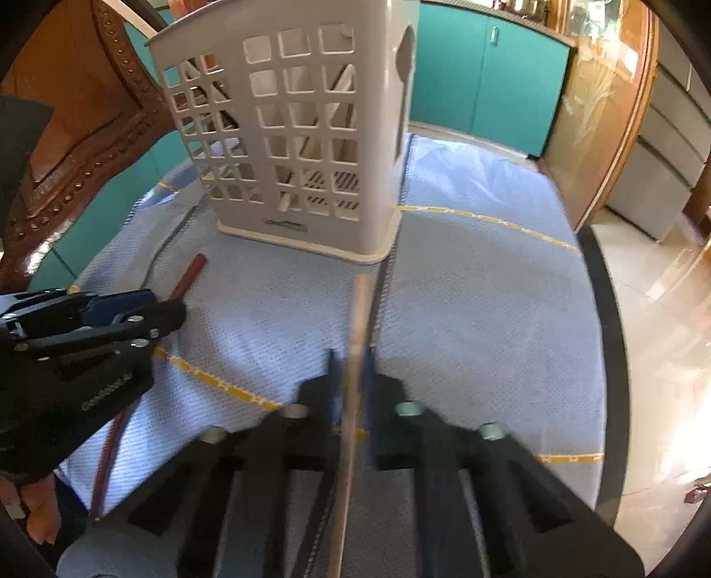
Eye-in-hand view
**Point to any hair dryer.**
Not in view

